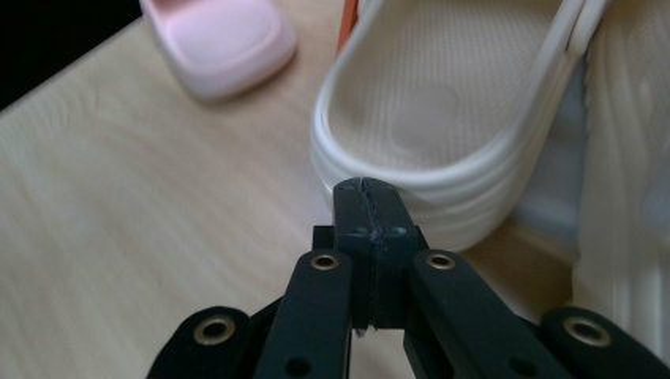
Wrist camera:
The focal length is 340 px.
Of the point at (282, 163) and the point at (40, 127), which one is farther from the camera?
the point at (40, 127)

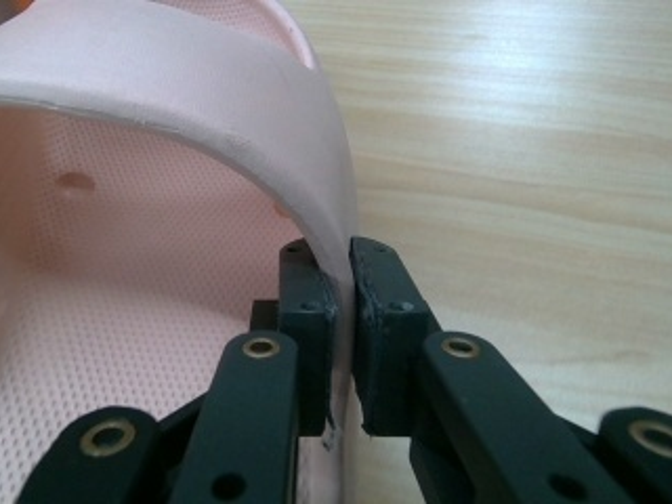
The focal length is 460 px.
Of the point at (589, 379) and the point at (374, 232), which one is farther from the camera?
the point at (374, 232)

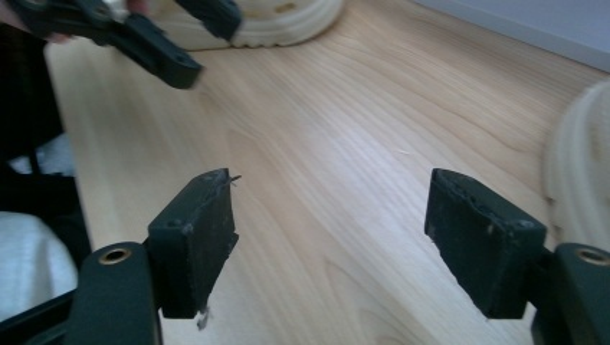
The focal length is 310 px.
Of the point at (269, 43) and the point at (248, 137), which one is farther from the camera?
the point at (269, 43)

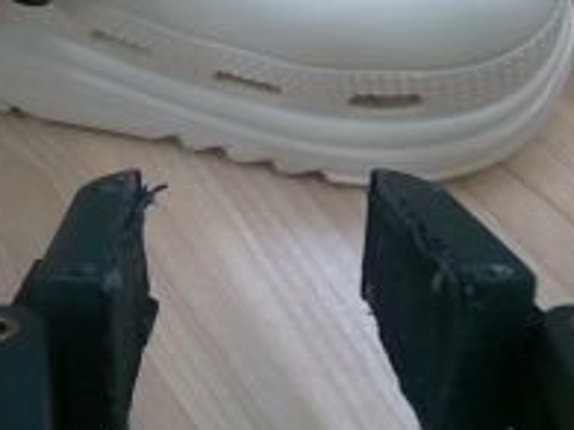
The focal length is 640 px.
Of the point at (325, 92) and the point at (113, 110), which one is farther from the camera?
the point at (113, 110)

